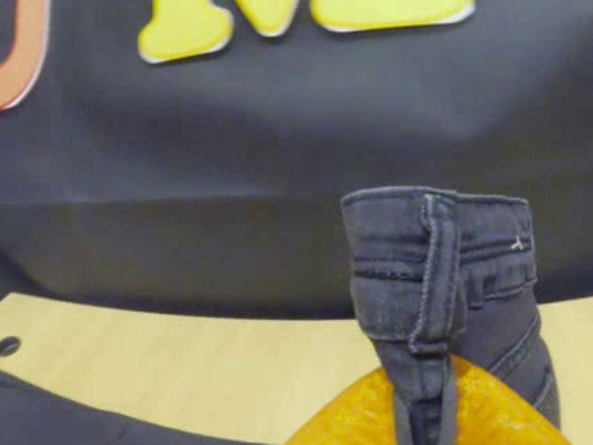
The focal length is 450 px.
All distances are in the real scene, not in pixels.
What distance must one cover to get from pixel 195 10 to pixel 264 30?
0.089m

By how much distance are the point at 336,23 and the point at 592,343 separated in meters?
0.451

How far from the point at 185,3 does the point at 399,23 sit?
0.233 meters

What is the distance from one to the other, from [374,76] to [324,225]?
0.182 m

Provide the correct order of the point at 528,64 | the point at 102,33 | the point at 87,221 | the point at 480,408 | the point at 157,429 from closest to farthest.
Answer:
the point at 480,408 → the point at 528,64 → the point at 157,429 → the point at 102,33 → the point at 87,221

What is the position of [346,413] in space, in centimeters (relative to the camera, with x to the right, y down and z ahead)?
(1.0, 6.1, 11.2)

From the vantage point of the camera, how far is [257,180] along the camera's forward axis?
0.458m

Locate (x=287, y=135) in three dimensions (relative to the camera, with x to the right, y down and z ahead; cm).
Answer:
(-1.1, -9.7, 42.5)

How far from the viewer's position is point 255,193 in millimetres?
466

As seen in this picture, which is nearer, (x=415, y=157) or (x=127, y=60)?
(x=415, y=157)

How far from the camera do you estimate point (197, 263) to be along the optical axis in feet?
1.785

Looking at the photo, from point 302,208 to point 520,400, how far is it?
1.204 ft

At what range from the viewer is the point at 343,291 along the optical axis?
0.509 meters

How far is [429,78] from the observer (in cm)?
36.4

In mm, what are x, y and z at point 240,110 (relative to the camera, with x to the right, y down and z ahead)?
(-62, -126, 431)

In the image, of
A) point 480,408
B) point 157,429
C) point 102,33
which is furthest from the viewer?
point 102,33

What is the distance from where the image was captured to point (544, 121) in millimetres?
351

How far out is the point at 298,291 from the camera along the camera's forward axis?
52.6 cm

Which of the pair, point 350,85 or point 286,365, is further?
point 286,365

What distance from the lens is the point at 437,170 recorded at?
1.310 ft

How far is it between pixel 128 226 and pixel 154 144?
13.5 centimetres

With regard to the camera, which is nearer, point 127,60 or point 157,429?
point 157,429

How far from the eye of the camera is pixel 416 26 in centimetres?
35.0
